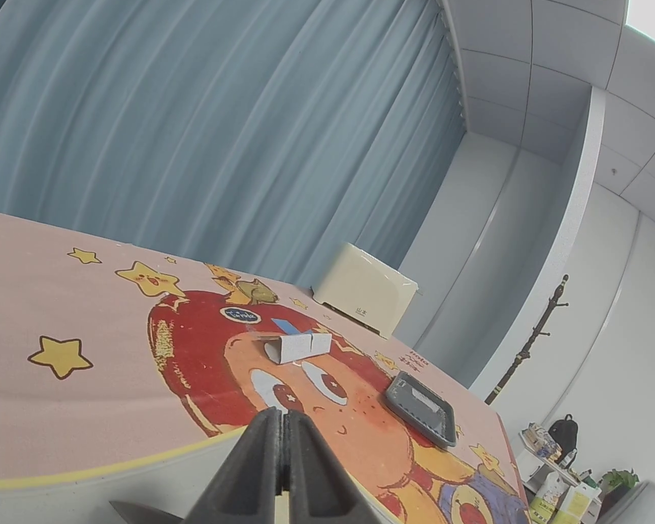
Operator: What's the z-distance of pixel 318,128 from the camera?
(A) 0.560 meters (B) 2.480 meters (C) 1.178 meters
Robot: (C) 1.178 meters
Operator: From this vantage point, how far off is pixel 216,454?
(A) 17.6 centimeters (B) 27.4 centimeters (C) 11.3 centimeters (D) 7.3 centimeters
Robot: (C) 11.3 centimeters
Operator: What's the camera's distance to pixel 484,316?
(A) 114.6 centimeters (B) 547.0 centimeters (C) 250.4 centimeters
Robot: (C) 250.4 centimeters
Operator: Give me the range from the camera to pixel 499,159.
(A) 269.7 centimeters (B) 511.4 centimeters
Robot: (A) 269.7 centimeters
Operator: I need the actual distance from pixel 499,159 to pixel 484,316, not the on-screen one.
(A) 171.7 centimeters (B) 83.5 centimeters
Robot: (A) 171.7 centimeters
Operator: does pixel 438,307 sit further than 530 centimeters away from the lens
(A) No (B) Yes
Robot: (A) No
